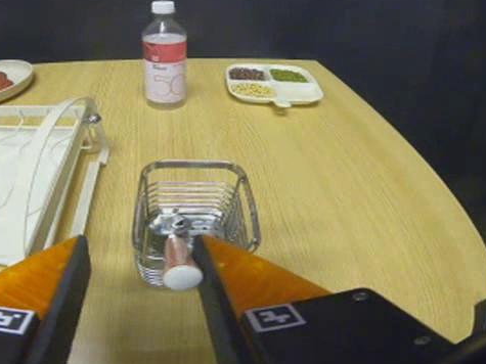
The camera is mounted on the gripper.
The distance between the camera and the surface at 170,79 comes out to 376 millimetres.
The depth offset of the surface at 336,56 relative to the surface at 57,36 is 295 millimetres.
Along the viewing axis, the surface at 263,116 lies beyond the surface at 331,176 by 70 millimetres.
